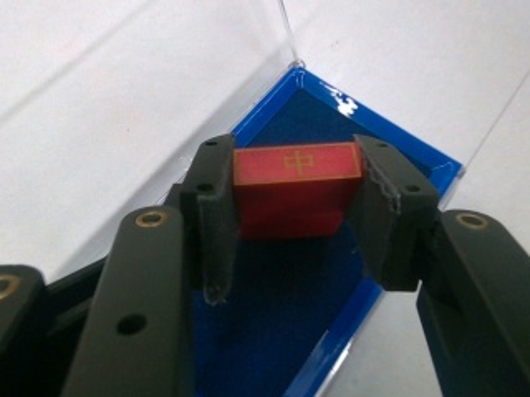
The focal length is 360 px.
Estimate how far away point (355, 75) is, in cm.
17.9
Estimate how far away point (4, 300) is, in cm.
5.4
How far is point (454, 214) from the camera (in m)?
0.076
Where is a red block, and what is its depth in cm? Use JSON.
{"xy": [293, 189], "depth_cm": 8.6}
